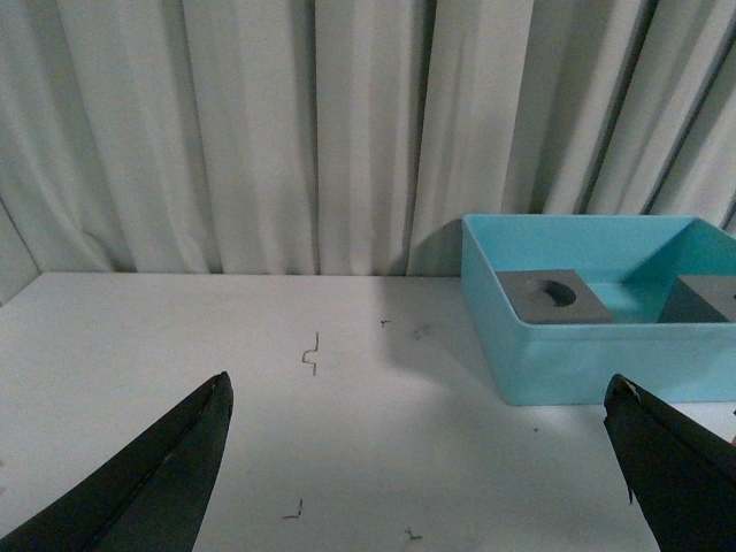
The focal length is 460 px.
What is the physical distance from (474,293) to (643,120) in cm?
27.4

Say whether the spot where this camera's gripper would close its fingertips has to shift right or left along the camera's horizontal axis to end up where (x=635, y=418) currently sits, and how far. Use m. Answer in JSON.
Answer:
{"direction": "right", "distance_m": 0.044}

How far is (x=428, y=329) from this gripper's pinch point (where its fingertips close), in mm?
452

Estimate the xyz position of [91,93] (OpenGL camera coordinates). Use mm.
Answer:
(-299, 205, -491)

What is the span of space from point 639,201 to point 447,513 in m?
0.466

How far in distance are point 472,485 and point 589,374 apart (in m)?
0.150

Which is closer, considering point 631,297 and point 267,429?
point 267,429

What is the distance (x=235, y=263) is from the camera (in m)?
0.633

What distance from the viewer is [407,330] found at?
54.5 centimetres

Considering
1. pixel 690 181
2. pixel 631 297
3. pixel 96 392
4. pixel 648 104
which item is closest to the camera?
pixel 96 392

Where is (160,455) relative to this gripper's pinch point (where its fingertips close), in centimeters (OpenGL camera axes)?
(-4.2, -0.6, 2.8)

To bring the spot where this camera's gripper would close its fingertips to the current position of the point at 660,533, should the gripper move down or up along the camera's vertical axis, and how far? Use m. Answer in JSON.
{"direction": "down", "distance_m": 0.025}

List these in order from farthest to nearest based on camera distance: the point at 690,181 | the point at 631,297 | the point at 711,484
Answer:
the point at 631,297
the point at 690,181
the point at 711,484

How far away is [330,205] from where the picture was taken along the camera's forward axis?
575 mm

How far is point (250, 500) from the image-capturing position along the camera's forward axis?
35.8 cm

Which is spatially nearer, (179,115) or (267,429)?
(267,429)

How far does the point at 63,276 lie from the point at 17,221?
0.089 m

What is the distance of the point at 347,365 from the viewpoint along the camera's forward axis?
0.495 metres

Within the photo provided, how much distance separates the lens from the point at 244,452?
0.398 m

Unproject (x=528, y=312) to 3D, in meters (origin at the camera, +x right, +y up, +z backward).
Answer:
(0.152, -0.028, -0.436)

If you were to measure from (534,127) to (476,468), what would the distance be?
385 millimetres

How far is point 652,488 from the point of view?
86mm

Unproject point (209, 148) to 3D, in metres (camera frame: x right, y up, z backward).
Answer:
(-0.183, 0.155, -0.529)

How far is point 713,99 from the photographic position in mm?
510

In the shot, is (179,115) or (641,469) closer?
(641,469)

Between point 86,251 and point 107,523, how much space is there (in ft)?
2.184

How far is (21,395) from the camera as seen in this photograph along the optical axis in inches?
17.86
